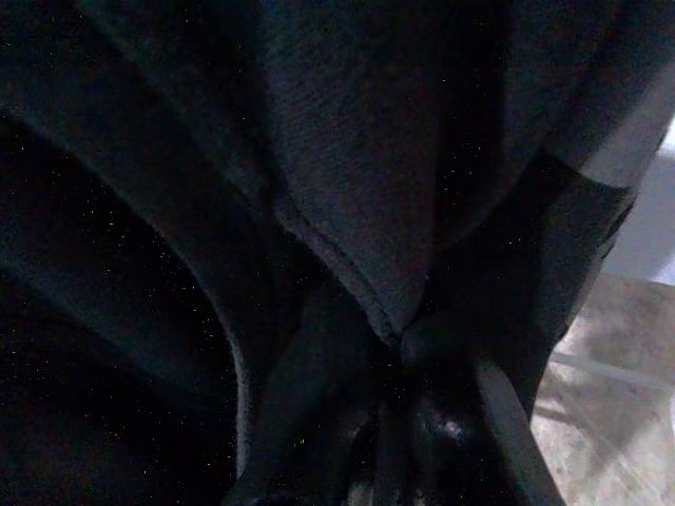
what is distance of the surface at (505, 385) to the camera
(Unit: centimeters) 6.2 cm
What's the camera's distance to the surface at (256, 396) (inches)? 3.3 in
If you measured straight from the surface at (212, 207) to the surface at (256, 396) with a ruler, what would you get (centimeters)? 4.1 cm
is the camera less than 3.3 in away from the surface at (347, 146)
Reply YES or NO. YES
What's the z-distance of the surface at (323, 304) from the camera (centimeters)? 6.4 cm
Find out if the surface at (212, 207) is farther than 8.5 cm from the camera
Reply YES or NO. NO
